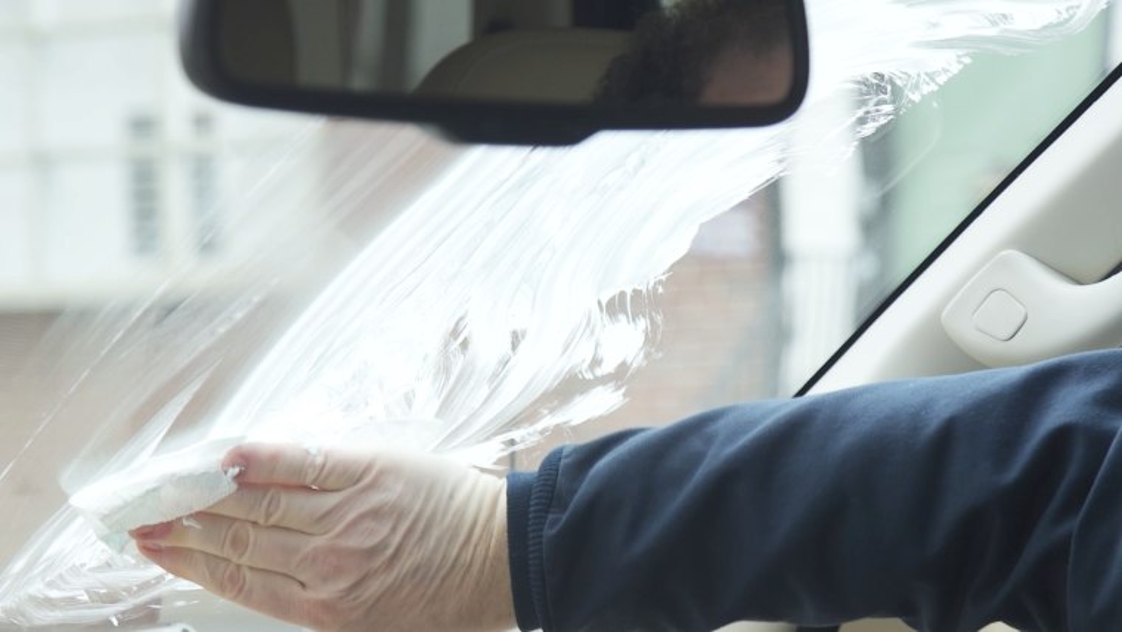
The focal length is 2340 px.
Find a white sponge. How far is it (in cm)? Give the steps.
Position in the image: (157, 490)
Edges: (86, 517), (241, 442)
Apparent size = √((241 − 86)² + (517 − 442)²) = 172 px
Real size ≈ 8.5 cm
Distance from the camera = focal length × real size / apparent size = 2340 × 8.5 / 172 = 115.6 cm
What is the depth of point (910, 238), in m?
1.36
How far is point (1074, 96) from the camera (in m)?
1.34
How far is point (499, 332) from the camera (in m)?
1.29
